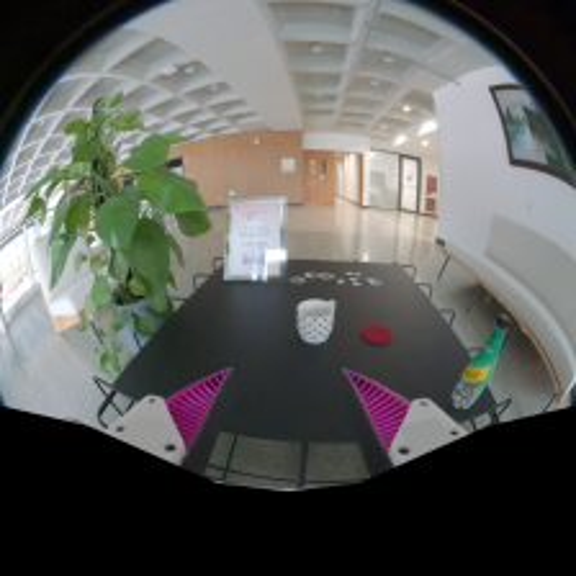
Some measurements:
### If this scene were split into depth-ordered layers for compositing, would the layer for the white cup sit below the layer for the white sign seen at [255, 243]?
No.

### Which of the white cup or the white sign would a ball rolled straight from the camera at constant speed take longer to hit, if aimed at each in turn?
The white sign.

